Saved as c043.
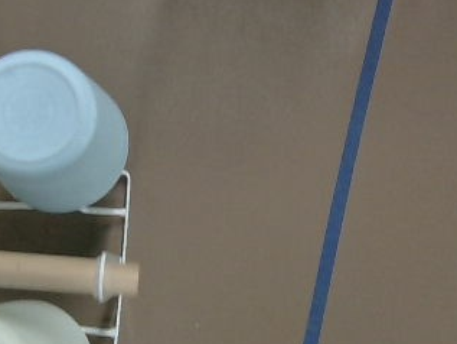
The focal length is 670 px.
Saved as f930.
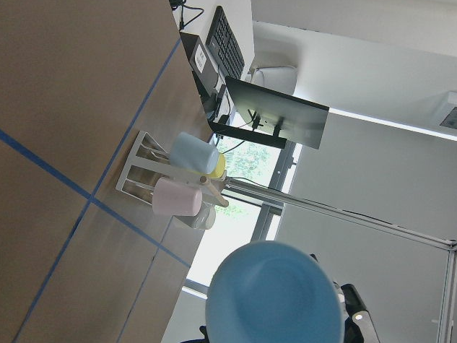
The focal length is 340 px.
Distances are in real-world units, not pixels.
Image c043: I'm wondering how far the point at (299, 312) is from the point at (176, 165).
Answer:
12.7 cm
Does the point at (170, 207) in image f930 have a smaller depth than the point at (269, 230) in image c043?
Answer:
no
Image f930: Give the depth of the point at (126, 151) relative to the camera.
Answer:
66.9 cm
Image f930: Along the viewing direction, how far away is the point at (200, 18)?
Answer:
103.8 cm
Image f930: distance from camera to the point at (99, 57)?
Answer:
52.4 cm
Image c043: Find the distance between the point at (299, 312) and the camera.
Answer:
44.3 cm
